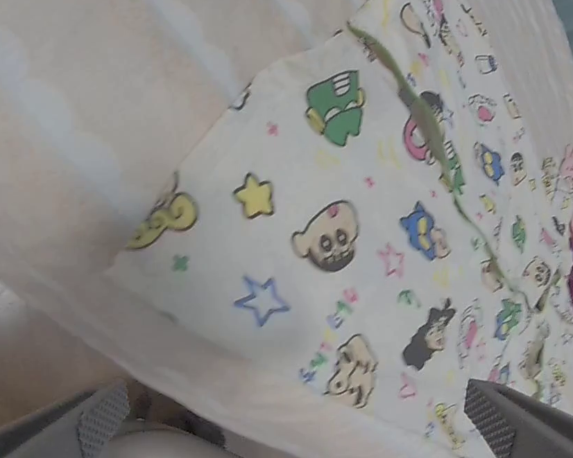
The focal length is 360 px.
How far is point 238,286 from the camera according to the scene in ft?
0.554

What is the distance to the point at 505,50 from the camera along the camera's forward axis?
45.5 cm

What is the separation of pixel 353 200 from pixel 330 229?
0.086 ft

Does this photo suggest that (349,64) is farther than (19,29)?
Yes

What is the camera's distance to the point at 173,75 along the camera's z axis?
0.154m

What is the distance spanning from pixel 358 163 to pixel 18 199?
0.183 m

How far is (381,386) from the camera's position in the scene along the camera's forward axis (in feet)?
0.738

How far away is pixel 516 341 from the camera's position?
0.367 meters

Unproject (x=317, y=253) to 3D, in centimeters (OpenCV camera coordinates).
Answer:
(1.7, 1.3, 19.5)

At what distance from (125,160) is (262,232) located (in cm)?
7.2

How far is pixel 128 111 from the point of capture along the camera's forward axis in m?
0.142

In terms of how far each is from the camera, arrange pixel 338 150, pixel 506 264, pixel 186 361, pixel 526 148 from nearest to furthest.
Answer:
pixel 186 361 → pixel 338 150 → pixel 506 264 → pixel 526 148

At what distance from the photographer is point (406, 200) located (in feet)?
0.808

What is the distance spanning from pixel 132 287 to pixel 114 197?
4.0cm

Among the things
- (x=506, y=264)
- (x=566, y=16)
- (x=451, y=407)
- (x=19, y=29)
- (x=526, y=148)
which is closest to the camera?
(x=19, y=29)

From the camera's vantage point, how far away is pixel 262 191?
0.582ft

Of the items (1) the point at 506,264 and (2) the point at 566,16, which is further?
(2) the point at 566,16

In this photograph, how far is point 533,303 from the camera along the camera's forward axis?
39.7cm

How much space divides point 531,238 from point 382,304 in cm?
32.4

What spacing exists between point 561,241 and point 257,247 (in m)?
0.538

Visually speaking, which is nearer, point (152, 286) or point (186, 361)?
point (152, 286)

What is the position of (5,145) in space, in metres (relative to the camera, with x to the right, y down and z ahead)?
(-0.112, -0.032, 0.120)

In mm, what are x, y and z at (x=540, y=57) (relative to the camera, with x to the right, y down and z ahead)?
(534, -358, 610)
